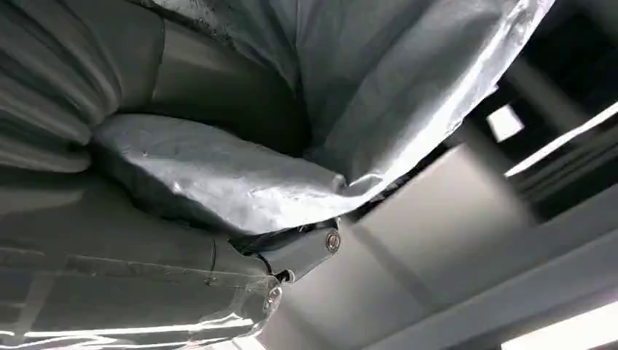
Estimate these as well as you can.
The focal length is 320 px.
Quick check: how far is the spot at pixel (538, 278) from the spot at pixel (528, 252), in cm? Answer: About 17.5 centimetres.
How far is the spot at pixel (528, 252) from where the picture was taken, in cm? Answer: Somewhere near 196.7 centimetres.
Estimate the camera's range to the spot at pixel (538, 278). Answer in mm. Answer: Its depth is about 1962 millimetres.
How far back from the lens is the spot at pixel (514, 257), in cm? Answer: The camera is 199.8 centimetres from the spot at pixel (514, 257).
